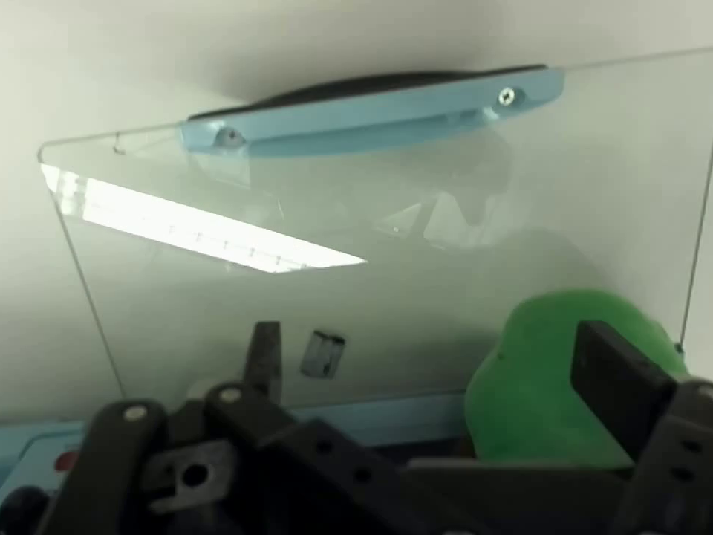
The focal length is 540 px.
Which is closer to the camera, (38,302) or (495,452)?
(495,452)

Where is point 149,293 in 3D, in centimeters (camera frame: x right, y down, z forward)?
(-10.2, 1.3, 26.3)

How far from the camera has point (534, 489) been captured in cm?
9.3

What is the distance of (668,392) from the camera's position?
0.127 m

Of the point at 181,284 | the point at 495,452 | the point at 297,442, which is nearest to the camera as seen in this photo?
the point at 297,442

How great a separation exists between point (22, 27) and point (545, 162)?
0.227m

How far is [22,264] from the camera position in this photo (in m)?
0.255

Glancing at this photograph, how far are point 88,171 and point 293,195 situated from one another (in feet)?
0.307

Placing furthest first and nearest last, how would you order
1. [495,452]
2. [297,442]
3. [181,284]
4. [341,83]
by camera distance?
[181,284] → [341,83] → [495,452] → [297,442]

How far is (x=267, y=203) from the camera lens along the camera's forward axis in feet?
0.812

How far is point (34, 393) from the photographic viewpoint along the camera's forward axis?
285 mm

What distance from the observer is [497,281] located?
26.9 cm

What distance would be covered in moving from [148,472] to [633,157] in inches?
9.24

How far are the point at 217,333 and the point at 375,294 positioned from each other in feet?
0.271

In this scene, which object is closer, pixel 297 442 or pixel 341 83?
pixel 297 442

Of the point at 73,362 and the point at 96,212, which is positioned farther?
the point at 73,362

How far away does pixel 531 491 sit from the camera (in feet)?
0.301

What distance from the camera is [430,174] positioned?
0.805 feet

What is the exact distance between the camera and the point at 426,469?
0.096 m

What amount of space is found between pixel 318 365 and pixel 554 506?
20.1 cm

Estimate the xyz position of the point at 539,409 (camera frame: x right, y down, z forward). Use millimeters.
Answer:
(61, 47, 187)

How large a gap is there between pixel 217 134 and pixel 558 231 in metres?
0.160

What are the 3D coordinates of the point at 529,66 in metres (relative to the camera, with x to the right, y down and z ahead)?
(0.065, -0.076, 0.211)
